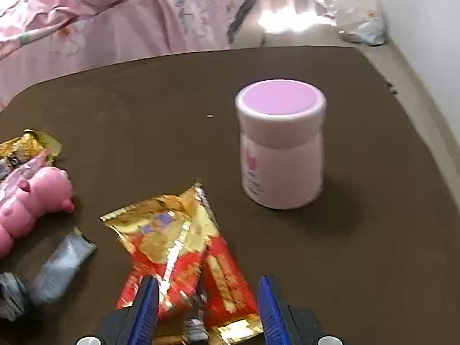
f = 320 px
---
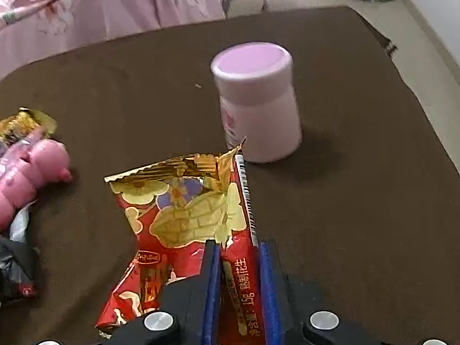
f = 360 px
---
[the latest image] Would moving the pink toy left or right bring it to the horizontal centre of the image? right
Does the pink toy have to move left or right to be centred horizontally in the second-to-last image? right
